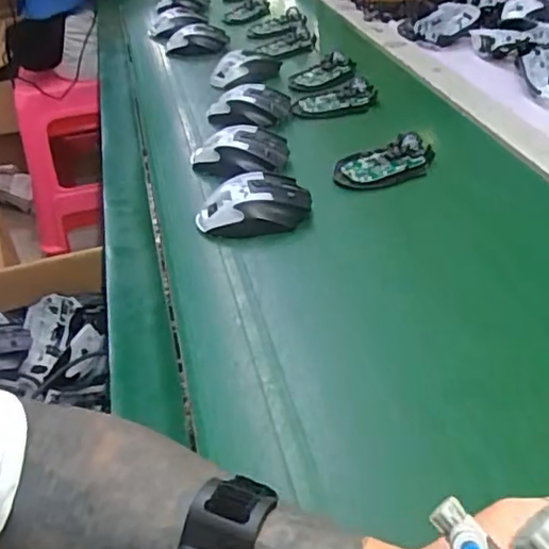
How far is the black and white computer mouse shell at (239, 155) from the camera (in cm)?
72.7
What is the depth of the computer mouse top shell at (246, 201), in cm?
63.4
